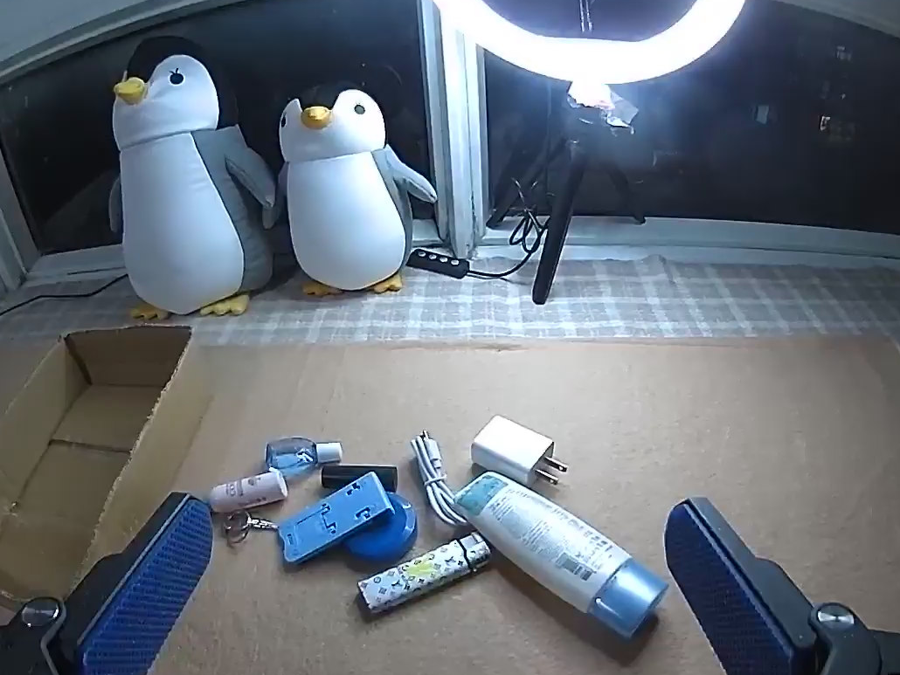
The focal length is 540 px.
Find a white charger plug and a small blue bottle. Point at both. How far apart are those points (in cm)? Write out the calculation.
White charger plug: pixel (513, 451), depth ≈ 35.6 cm
Small blue bottle: pixel (290, 455), depth ≈ 38.0 cm
Offset across the image ≈ 15.9 cm
Depth offset = 38.0 - 35.6 = 2.4 cm
Straight-line distance = sqrt(offset across the image^2 + depth offset^2) = sqrt(15.9^2 + 2.4^2) = 16.1 cm
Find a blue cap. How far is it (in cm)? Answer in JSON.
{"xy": [634, 589], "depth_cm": 26.2}
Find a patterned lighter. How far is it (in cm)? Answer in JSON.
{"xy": [460, 558], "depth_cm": 30.9}
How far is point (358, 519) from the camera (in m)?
0.325
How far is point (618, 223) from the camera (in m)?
0.612
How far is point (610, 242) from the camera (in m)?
0.604
